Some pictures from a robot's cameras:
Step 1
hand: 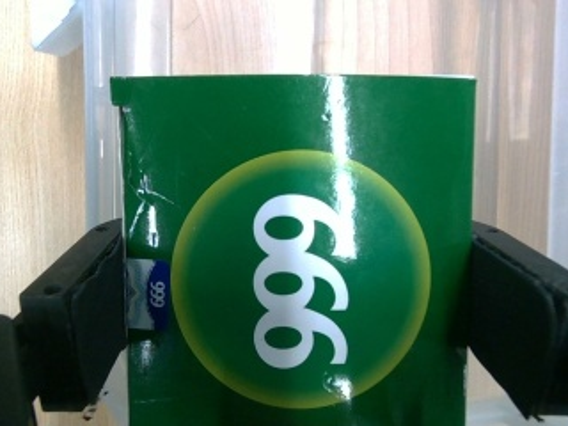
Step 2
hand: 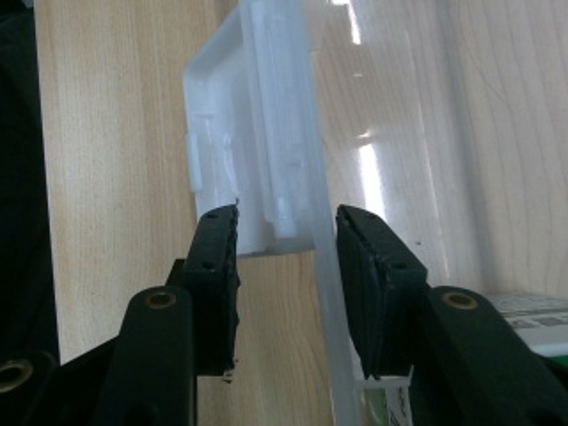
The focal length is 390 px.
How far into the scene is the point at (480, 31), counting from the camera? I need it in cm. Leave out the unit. 18.6
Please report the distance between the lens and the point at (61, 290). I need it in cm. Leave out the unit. 17.4
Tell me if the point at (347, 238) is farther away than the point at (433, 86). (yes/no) No.
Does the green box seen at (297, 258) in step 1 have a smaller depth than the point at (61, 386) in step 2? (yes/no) No.
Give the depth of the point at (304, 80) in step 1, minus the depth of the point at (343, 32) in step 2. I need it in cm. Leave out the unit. -11.1
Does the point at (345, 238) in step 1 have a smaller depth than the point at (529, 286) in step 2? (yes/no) Yes.
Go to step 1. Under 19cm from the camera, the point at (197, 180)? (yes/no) Yes.
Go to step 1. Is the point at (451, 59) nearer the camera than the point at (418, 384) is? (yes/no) No.
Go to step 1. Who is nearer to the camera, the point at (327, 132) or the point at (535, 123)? point at (327, 132)
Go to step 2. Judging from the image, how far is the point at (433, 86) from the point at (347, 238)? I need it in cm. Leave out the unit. 12.5
